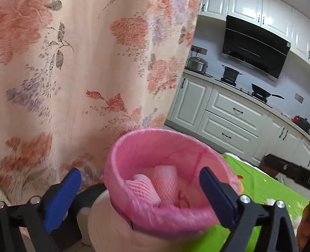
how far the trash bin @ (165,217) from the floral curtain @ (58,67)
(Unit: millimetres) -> 256 mm
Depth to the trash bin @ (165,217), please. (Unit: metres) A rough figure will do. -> 0.14 m
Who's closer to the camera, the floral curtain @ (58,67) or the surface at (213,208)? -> The surface at (213,208)
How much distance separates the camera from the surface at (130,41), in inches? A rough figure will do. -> 10 in
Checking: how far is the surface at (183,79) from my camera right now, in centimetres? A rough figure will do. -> 169 cm
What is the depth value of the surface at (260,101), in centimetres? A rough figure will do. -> 131 cm
